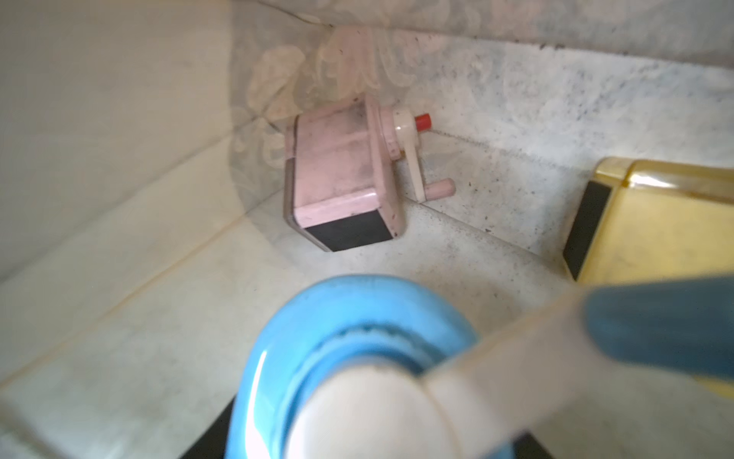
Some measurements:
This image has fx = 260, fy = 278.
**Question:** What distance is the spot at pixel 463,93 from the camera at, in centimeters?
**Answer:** It's about 15.8 cm away.

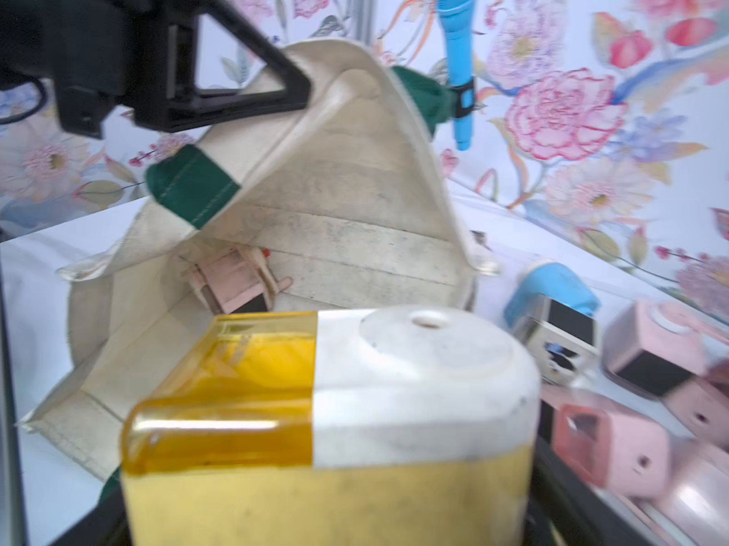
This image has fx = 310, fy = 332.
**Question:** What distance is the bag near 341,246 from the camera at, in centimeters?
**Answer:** It's about 33.0 cm away.

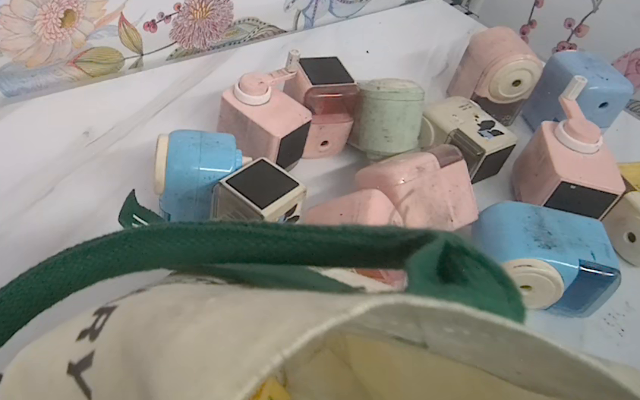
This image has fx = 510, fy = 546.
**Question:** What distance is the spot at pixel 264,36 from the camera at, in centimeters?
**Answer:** It's about 71.2 cm away.

